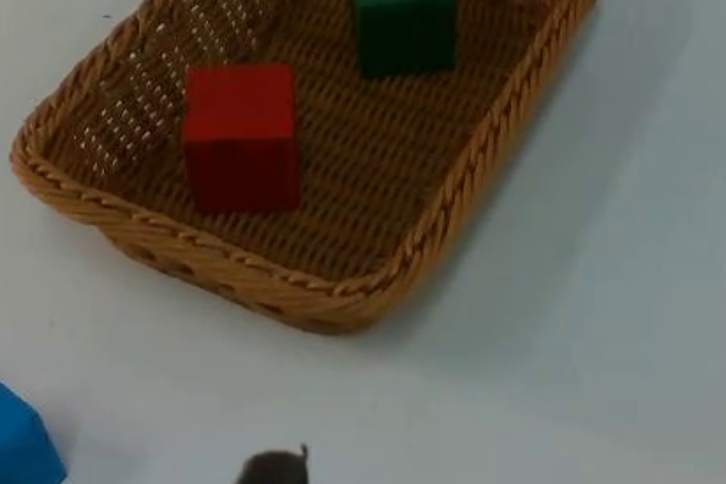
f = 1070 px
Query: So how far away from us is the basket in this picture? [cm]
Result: 53.0
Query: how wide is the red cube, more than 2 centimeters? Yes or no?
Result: Yes
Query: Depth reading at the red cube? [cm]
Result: 47.5
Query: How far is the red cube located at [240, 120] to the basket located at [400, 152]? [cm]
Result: 9.2
